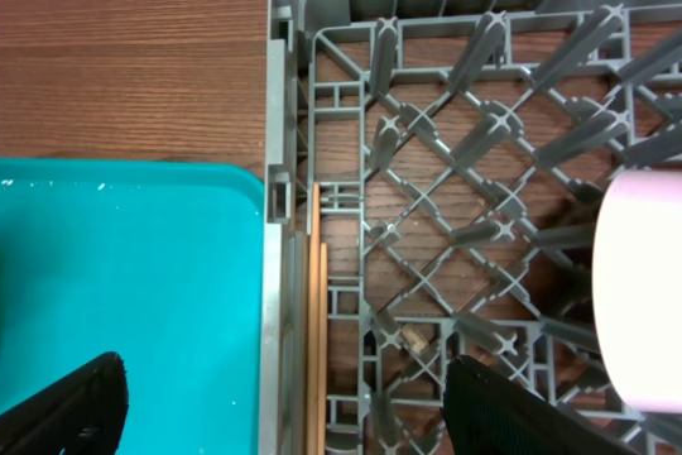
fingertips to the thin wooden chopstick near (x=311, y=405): 182 millimeters
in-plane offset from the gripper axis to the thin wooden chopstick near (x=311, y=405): 16 millimeters right / 139 millimeters down
